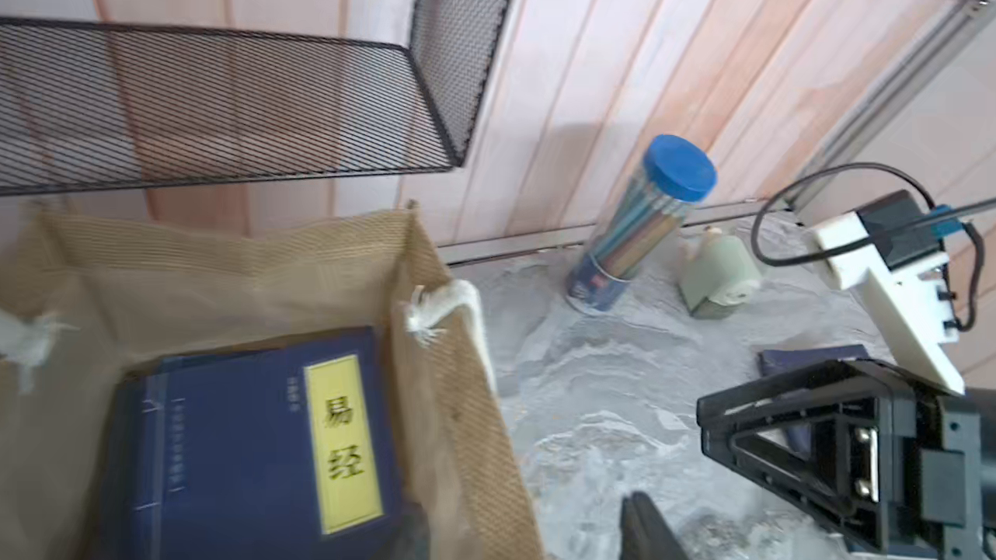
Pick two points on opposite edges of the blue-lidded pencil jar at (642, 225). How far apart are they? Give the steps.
Actual size ~ 20.3 cm
Edge pixels: (589, 311), (694, 145)
Size in the image = sqrt((694 - 589)**2 + (311 - 145)**2) = 196 px
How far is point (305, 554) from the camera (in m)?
0.286
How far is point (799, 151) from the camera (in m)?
0.801
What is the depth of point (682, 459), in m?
0.511
